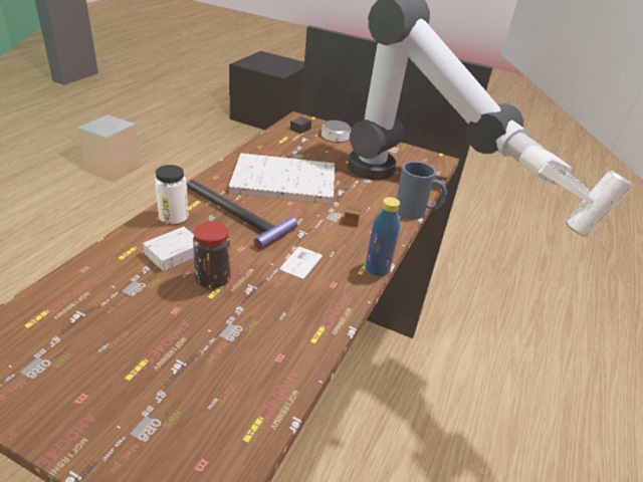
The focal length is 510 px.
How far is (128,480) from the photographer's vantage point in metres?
0.65

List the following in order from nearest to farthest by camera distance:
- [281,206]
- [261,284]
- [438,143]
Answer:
[261,284], [281,206], [438,143]

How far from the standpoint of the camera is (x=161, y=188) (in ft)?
3.43

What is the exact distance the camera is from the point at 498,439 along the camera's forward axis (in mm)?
1714

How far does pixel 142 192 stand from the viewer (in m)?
2.72

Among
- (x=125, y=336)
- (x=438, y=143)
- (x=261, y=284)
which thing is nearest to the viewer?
(x=125, y=336)

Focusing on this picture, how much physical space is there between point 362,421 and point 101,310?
43.26 inches

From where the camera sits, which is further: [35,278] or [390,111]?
[35,278]

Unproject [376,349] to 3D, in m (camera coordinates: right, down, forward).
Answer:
(0.213, 0.423, 1.981)

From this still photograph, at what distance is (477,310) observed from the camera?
2218 mm

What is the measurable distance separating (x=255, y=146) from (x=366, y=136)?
333 millimetres

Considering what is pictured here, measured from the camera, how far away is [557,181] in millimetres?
1054

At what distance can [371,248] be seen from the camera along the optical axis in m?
1.00

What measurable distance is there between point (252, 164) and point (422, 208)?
1.458ft

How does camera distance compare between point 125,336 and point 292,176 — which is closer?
point 125,336

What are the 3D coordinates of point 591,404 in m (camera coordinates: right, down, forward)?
(0.988, 0.598, 1.869)

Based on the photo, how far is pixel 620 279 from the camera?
98.31 inches

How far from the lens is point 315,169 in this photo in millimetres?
1318

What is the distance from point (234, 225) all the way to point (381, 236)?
340 millimetres

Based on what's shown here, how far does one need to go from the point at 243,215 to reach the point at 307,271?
21.2cm

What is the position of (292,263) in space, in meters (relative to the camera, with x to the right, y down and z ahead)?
(-0.058, 0.046, 1.032)

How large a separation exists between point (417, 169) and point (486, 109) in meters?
0.21
